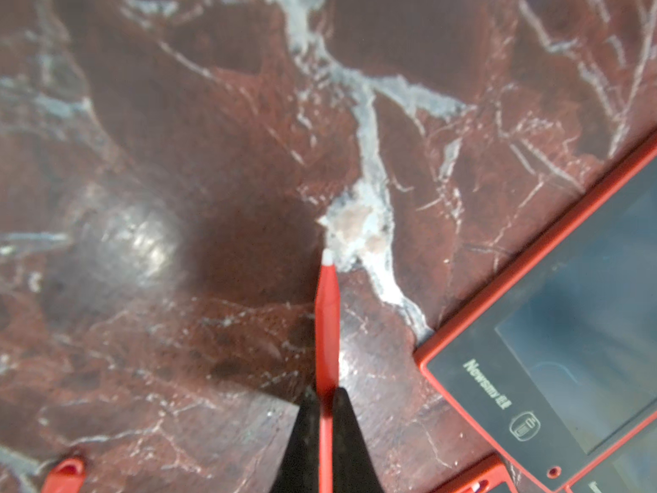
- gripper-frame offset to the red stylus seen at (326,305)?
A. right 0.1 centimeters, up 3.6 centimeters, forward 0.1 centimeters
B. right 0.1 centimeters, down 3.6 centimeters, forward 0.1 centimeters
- A. right 0.1 centimeters, up 3.6 centimeters, forward 0.1 centimeters
